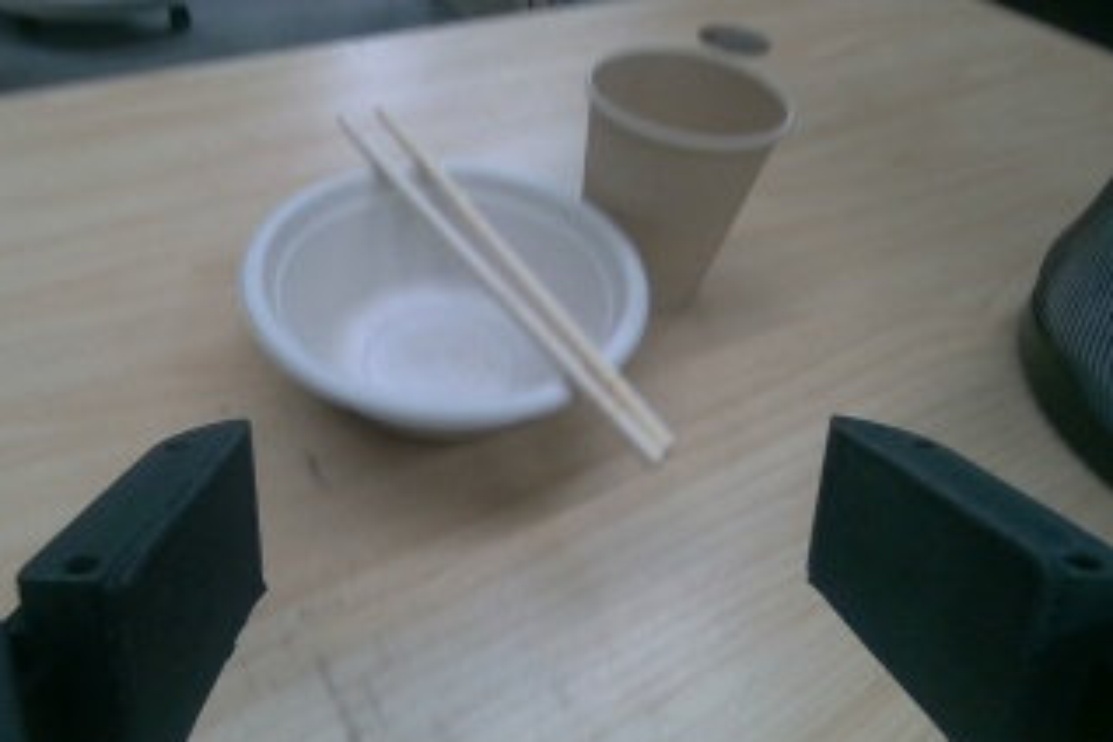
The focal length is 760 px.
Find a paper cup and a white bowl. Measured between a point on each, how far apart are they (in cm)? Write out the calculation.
Paper cup: pixel (687, 148), depth ≈ 24.6 cm
White bowl: pixel (418, 323), depth ≈ 29.5 cm
Difference across the image ≈ 10.3 cm
Depth difference = 29.5 - 24.6 = 4.9 cm
Distance = √(difference across the image² + depth difference²) = √(10.3² + 4.9²) = 11.4 cm
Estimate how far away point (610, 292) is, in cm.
25.8
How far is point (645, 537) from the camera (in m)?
0.24
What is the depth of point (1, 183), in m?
0.34
